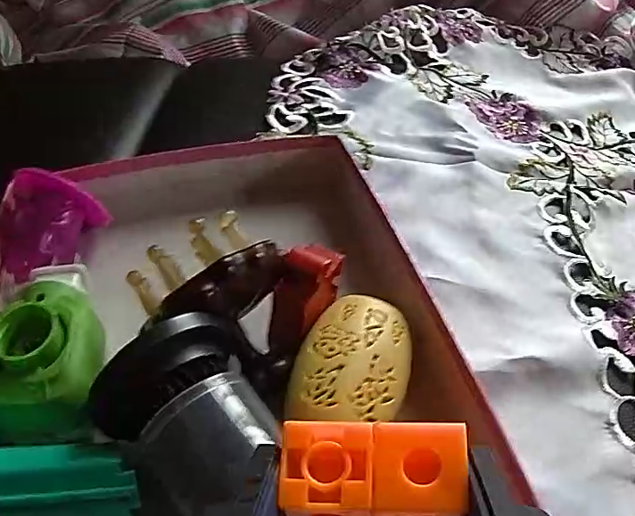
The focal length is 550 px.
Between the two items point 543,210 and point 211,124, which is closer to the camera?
point 543,210

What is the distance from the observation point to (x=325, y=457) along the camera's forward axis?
0.105 metres

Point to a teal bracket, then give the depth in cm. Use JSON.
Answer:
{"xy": [37, 478], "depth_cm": 14.2}

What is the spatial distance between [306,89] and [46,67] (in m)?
0.256

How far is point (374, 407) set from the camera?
18.3 cm

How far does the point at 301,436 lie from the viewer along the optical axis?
0.107 meters

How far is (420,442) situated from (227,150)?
8.70 inches

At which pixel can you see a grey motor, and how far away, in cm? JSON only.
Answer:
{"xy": [188, 397], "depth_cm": 16.0}

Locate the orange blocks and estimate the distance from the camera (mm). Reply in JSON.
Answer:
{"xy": [375, 464], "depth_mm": 103}

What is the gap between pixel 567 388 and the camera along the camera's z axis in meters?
0.230

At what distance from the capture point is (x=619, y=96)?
0.461 meters

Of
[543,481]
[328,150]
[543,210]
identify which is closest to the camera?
[543,481]

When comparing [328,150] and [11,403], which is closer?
[11,403]

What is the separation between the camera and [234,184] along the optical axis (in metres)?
0.298

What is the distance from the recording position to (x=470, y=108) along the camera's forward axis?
412 millimetres

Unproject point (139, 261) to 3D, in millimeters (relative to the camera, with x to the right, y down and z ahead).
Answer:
(-89, 1, 265)

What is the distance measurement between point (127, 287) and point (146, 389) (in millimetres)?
102

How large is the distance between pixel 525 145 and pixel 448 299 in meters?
0.182

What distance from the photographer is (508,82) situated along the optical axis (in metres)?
0.470

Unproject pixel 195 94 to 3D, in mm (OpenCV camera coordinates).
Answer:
(-96, -128, 410)

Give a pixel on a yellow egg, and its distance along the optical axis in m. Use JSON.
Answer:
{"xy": [349, 362], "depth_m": 0.192}
